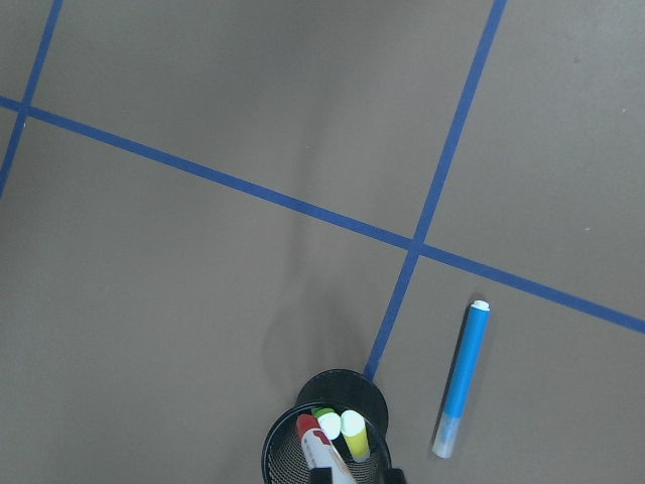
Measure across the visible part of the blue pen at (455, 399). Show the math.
True size ≈ 13.4 cm
Edge pixels: (440, 456), (482, 301)
Size in the image = √((482 − 440)² + (456 − 301)²) = 161 px
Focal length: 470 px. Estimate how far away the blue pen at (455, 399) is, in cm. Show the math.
Distance from the camera = focal length × true size / size in the image = 470 × 13.4 / 161 = 39.1 cm
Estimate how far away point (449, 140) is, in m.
0.396
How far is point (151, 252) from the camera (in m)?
0.435
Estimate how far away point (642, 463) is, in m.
0.377
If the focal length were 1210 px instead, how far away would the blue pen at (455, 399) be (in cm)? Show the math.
Distance from the camera = focal length × true size / size in the image = 1210 × 13.4 / 161 = 100.7 cm
